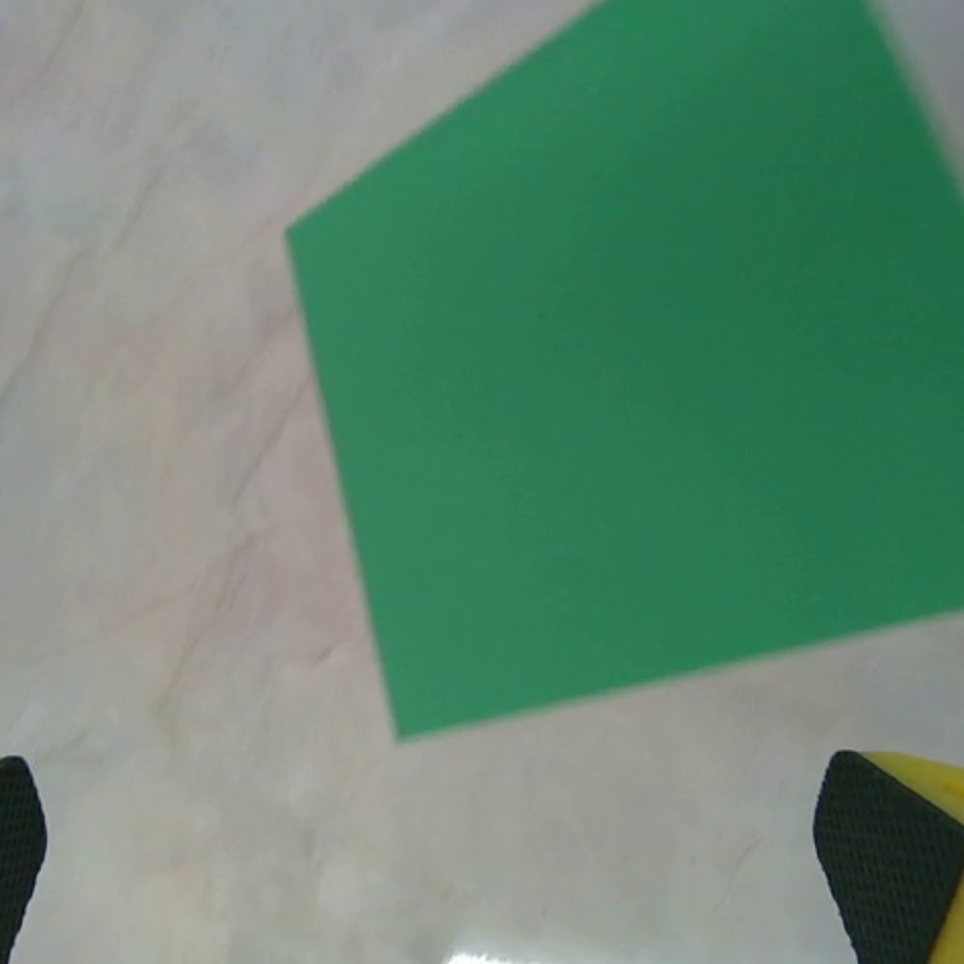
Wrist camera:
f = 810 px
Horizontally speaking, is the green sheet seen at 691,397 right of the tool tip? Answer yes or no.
Yes
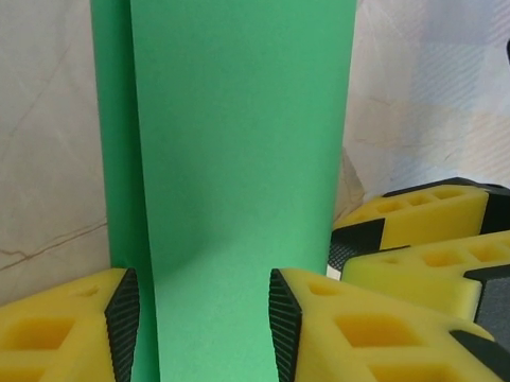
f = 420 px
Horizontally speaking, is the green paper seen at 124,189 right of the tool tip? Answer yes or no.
No
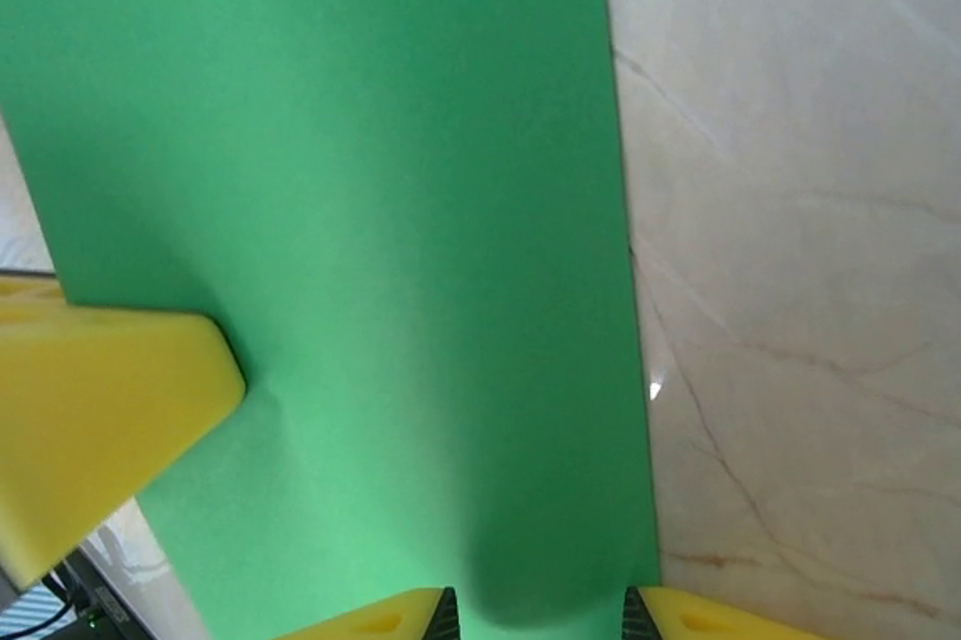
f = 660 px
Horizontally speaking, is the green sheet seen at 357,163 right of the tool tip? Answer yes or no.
No
